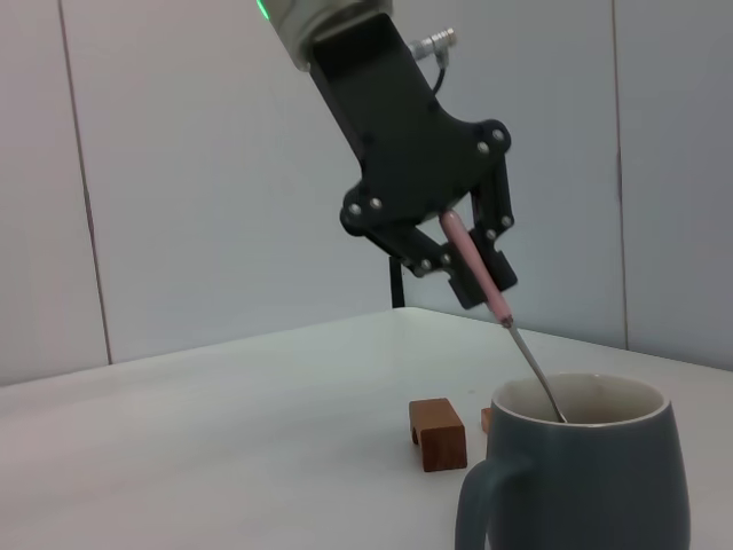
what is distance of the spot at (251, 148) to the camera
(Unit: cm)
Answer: 93.2
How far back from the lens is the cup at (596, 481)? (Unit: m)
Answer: 0.287
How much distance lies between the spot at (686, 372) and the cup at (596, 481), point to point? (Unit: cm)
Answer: 41.0
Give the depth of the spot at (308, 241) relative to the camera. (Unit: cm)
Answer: 99.4
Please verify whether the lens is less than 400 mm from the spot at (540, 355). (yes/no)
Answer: No.
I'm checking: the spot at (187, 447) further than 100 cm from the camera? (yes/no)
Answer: No.
